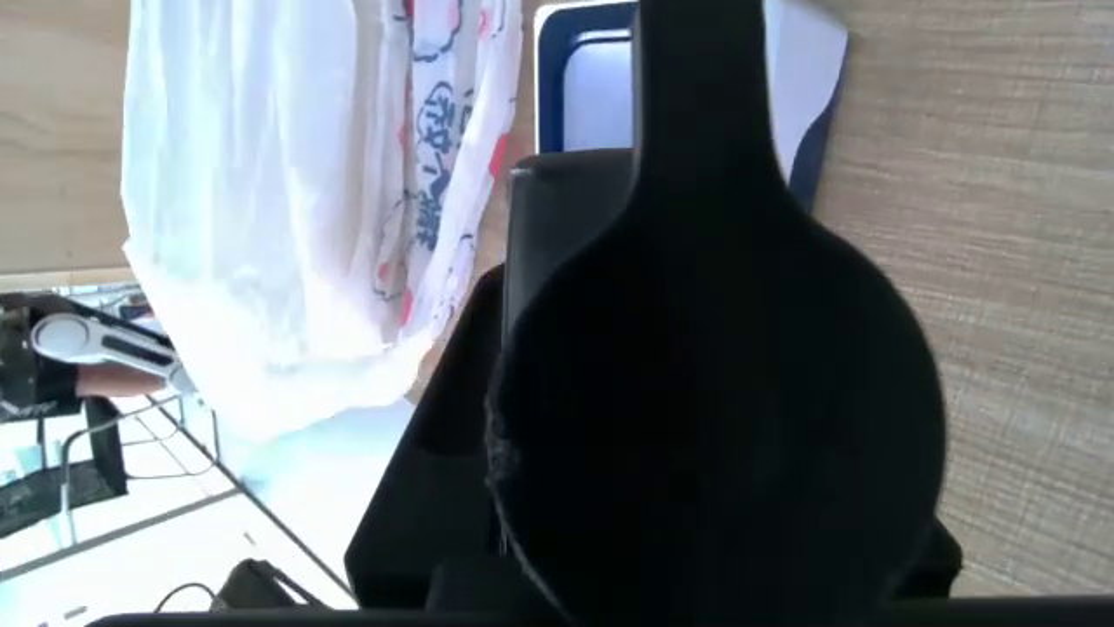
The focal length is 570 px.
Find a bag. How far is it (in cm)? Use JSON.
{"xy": [319, 112], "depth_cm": 36.5}
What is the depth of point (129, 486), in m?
2.751
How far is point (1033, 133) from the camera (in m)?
0.178
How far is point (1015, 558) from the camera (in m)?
0.192
